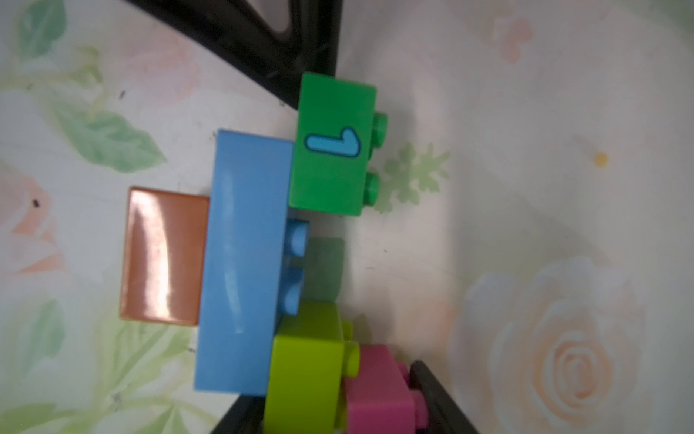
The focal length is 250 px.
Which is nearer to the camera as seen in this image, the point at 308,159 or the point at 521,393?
the point at 308,159

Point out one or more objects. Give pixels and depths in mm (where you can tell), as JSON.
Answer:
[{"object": "lime brick", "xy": [305, 373], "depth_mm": 67}, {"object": "pink brick", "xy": [378, 396], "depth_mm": 72}, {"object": "orange brick", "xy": [163, 258]}, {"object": "light blue bar", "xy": [244, 258]}, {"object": "green brick", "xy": [332, 143], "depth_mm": 68}]

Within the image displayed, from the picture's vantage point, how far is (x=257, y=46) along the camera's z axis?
0.070 m

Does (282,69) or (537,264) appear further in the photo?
(537,264)

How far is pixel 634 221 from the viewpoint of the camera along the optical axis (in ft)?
0.370

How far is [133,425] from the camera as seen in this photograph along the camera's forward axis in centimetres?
9.2

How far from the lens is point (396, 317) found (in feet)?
0.335

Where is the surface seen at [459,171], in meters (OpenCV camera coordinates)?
(0.046, -0.017, 0.104)

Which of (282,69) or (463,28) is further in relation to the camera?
(463,28)

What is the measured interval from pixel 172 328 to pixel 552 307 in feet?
0.522

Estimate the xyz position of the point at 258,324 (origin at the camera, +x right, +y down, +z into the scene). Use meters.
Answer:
(-0.024, 0.027, 0.066)

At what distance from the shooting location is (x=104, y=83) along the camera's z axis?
9.0 cm

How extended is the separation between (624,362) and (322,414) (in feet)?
0.467

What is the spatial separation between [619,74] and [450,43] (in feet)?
0.248

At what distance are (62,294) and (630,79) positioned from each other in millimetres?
242

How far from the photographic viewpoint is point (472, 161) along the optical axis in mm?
104

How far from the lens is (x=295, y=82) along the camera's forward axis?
0.082m

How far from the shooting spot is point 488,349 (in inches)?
4.19
